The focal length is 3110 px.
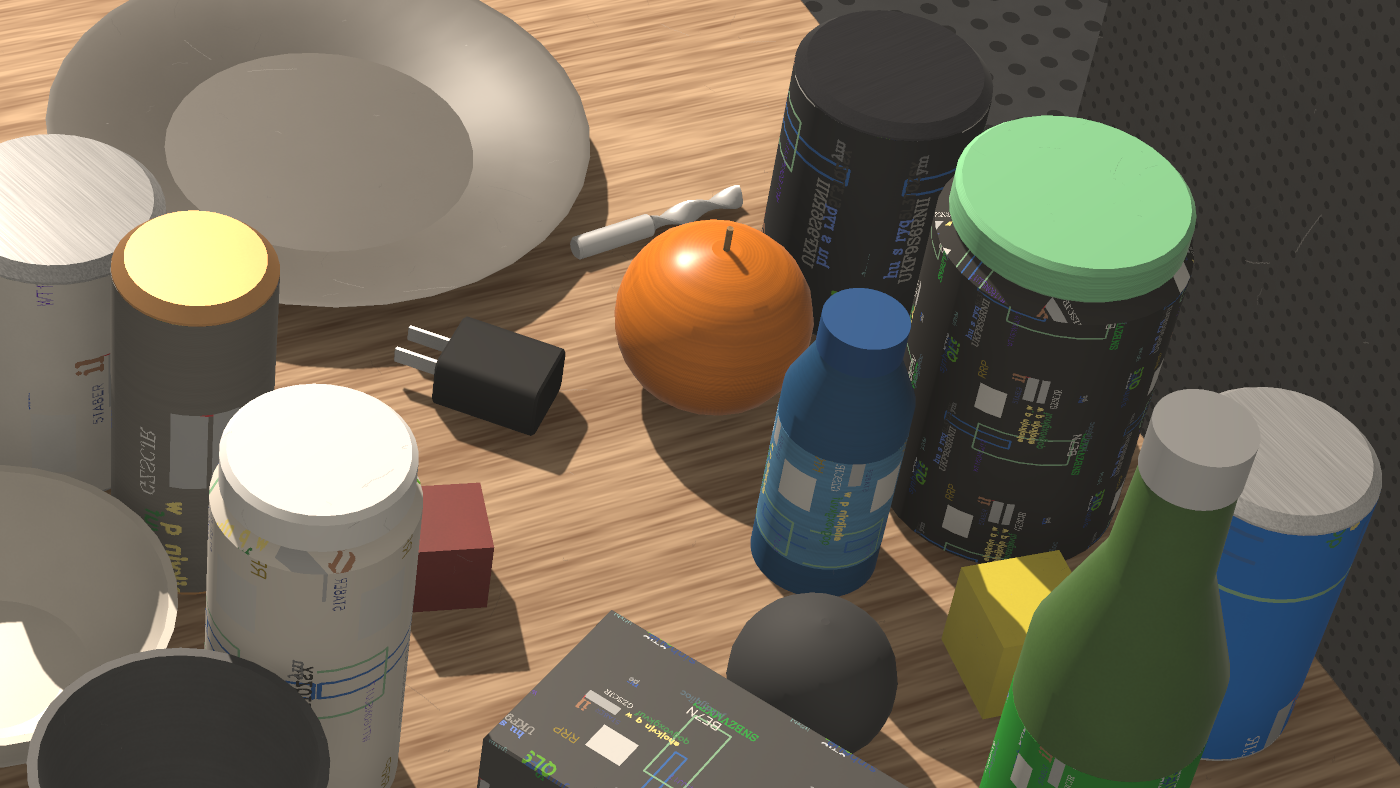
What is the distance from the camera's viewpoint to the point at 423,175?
1224 millimetres

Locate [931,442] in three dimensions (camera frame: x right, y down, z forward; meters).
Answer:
(0.081, 0.017, 1.087)

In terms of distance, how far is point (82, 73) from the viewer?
48.15 inches

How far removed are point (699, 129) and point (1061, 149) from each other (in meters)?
0.25

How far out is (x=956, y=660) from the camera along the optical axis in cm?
107.9

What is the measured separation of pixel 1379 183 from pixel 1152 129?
18.9 cm

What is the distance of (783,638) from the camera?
1.01 m

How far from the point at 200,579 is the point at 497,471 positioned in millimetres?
124

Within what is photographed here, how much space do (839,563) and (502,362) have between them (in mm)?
146

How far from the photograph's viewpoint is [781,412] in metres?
1.06

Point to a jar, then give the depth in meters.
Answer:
[1040, 335], 1.032 meters

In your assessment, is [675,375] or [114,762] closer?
[114,762]

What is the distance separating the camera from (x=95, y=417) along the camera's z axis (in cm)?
105.5

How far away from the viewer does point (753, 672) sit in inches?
39.78

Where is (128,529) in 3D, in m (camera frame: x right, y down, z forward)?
(-0.189, 0.045, 1.027)

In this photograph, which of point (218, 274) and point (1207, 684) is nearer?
point (1207, 684)

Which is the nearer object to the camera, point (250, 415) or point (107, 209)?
point (250, 415)

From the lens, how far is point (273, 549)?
90.1 centimetres
